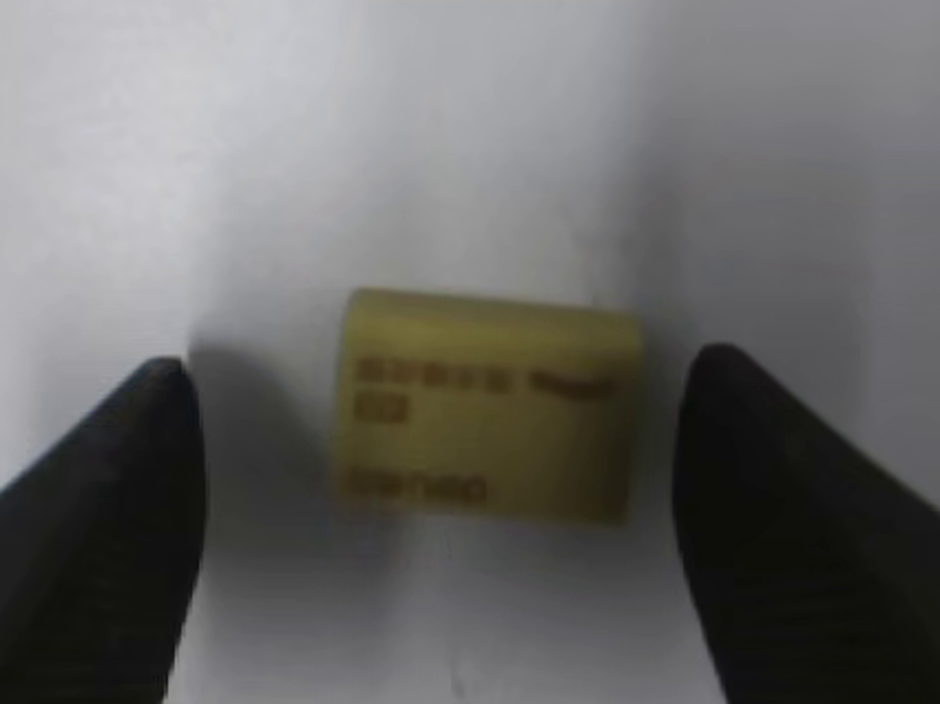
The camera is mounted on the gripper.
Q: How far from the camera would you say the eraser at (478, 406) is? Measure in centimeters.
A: 10.9
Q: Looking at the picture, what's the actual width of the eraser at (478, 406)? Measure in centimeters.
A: 2.1
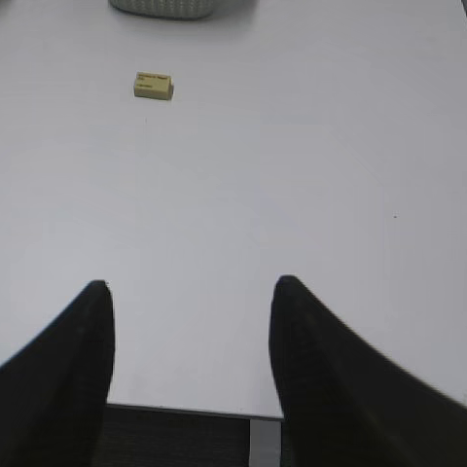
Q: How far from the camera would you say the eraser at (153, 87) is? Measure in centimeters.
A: 43.4
